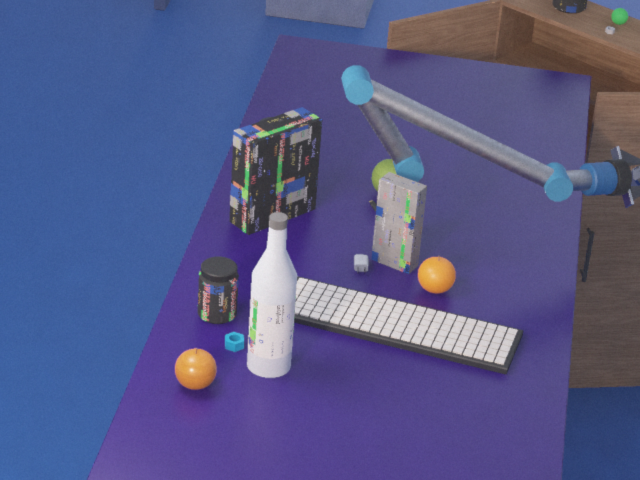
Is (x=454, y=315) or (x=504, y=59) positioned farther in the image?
(x=504, y=59)

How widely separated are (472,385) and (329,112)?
1001 millimetres

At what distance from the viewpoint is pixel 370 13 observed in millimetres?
6120

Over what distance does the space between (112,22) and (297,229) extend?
8.685 feet

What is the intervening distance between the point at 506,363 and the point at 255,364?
44.2 centimetres

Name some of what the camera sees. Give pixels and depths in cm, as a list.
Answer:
- box (275, 169): 338.8 cm
- jar (218, 290): 311.8 cm

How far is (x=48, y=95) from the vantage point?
545.2cm

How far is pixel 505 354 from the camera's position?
3116 mm

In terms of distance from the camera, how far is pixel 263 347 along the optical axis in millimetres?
3007

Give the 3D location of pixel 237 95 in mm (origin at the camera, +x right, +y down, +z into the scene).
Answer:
(-258, -453, 5537)

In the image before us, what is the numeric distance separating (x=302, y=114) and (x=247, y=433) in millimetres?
768

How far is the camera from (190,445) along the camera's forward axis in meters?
2.869

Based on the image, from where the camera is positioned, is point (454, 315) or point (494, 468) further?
point (454, 315)

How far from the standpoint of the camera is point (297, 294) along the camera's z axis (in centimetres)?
323.2

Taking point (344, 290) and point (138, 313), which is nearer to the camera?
point (344, 290)

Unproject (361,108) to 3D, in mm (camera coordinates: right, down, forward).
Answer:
(77, -243, 3271)

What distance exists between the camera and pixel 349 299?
322.9 centimetres

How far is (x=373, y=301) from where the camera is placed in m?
3.229
